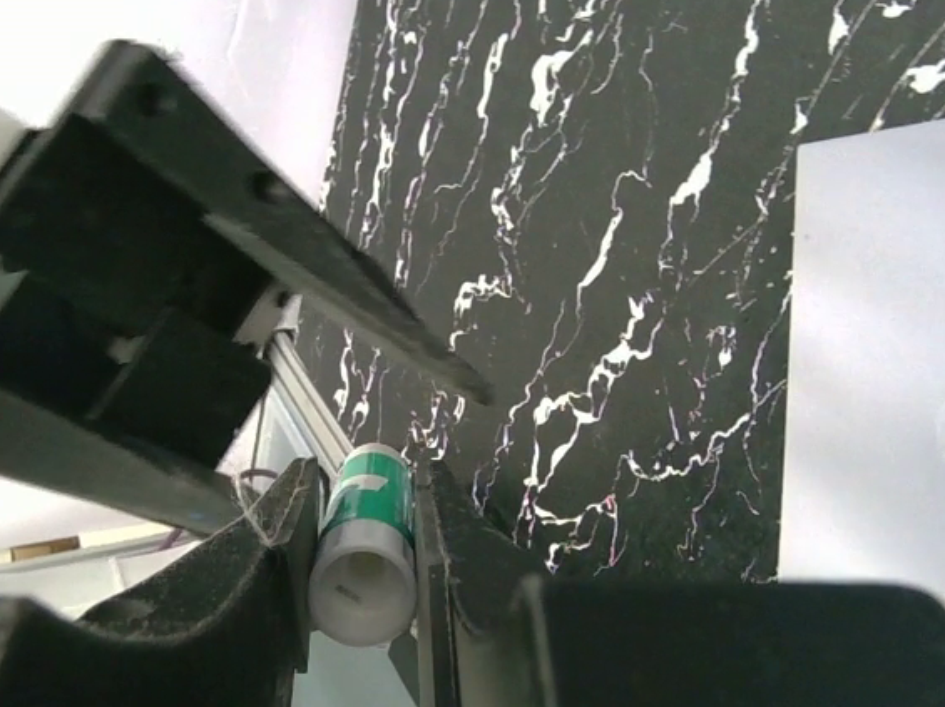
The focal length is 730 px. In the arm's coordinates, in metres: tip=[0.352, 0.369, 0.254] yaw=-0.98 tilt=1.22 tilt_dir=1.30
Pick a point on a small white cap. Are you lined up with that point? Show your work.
Small white cap: pixel (362, 572)
Going straight down, the gripper lands at: (922, 405)
Offset right in the picture ≈ 0.012 m (measured parallel to the ground, though from here the point appears left of the landing spot)
Offset up in the picture ≈ -0.016 m
Picture right, in the arm's axes = (cos(yaw), sin(yaw)) = (cos(-0.98), sin(-0.98)) = (0.557, -0.830)
Picture up, in the arm's axes = (-sin(yaw), cos(yaw)) = (0.830, 0.557)
Move = offset right × picture right + offset up × picture up = 0.012 × (0.557, -0.830) + (-0.016) × (0.830, 0.557) = (-0.007, -0.019) m
Goal = tip + move = (0.352, 0.369) + (-0.007, -0.019) = (0.345, 0.350) m
Length of the move = √((-0.007)² + (-0.019)²) = 0.02025 m
Lined up (within 0.02 m)? 0.02025 ≥ 0.02, so no
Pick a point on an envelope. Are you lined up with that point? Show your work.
Envelope: pixel (939, 204)
Going straight down, the gripper lands at: (922, 405)
Offset right in the picture ≈ 0.003 m
Offset up in the picture ≈ 0.073 m
Picture right, in the arm's axes = (cos(yaw), sin(yaw)) = (cos(-0.98), sin(-0.98)) = (0.557, -0.830)
Picture up, in the arm's axes = (-sin(yaw), cos(yaw)) = (0.830, 0.557)
Move = offset right × picture right + offset up × picture up = 0.003 × (0.557, -0.830) + 0.073 × (0.830, 0.557) = (0.062, 0.038) m
Goal = tip + move = (0.352, 0.369) + (0.062, 0.038) = (0.414, 0.407) m
Length of the move = √(0.062² + 0.038²) = 0.073 m
Lined up (within 0.02 m)? 0.073 ≥ 0.02, so no
